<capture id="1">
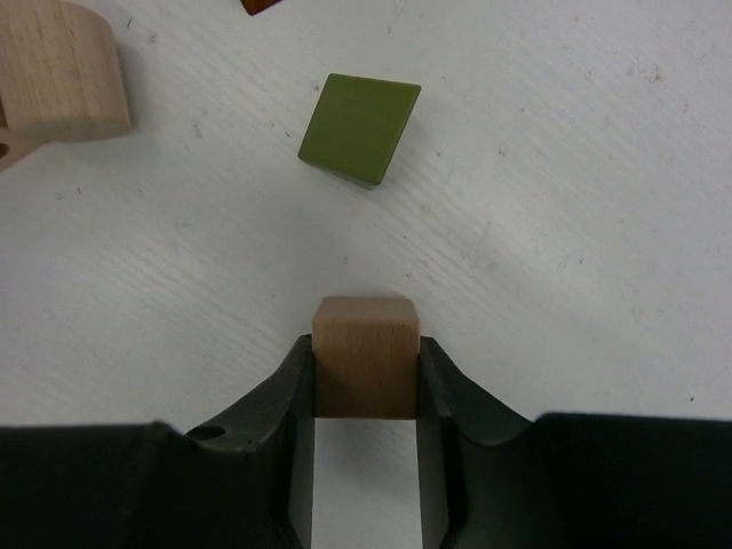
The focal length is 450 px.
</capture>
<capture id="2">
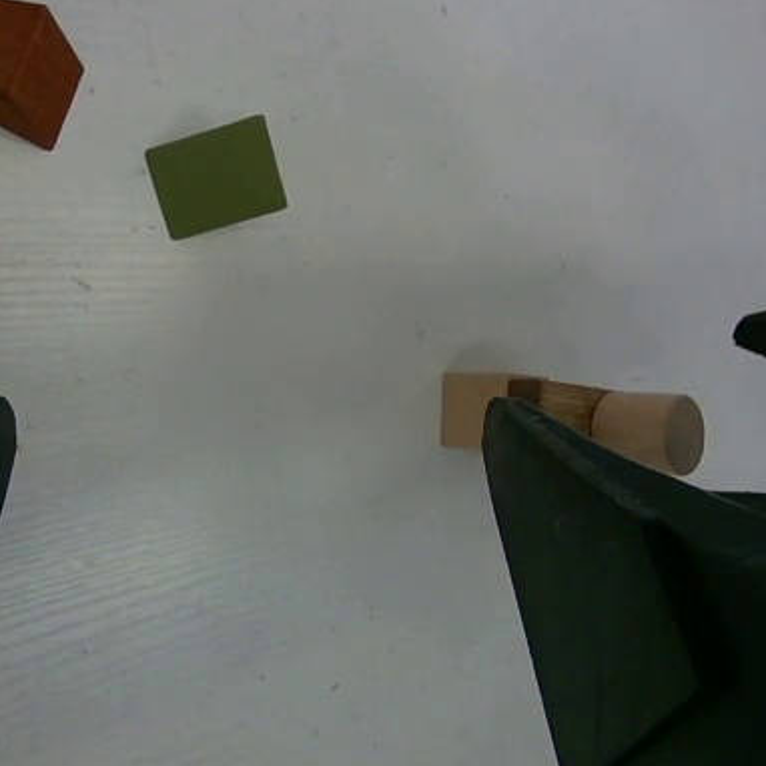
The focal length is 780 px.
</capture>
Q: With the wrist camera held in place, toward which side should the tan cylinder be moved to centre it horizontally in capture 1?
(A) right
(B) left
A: (A) right
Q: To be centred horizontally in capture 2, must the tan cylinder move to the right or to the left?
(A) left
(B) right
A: (A) left
